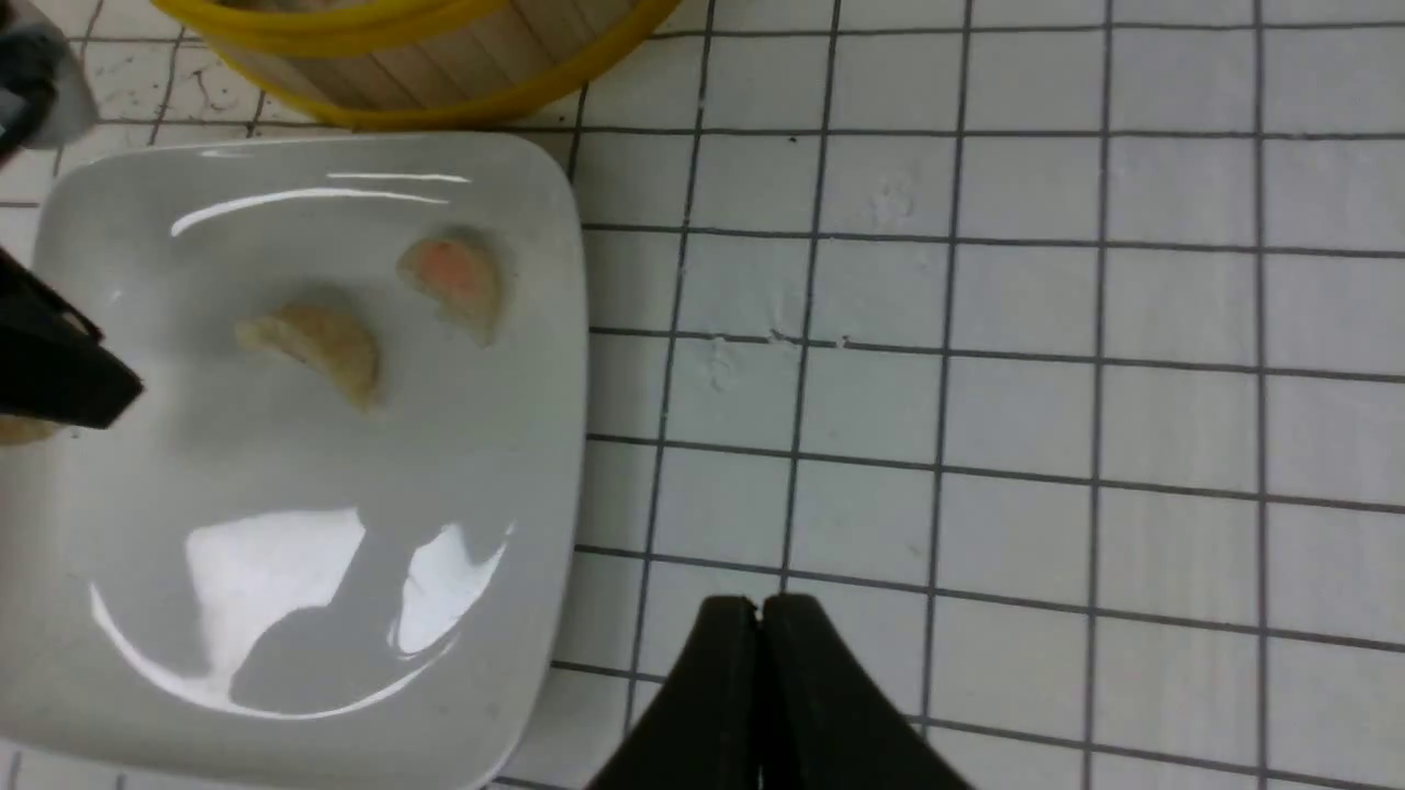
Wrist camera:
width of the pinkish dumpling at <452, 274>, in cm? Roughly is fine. 4 centimeters.
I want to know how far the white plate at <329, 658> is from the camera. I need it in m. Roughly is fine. 0.34 meters.
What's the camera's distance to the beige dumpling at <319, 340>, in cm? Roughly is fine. 35 centimeters.
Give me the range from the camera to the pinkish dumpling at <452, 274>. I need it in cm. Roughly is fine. 35 centimeters.
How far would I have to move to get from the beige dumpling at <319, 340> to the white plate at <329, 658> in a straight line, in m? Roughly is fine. 0.11 meters.
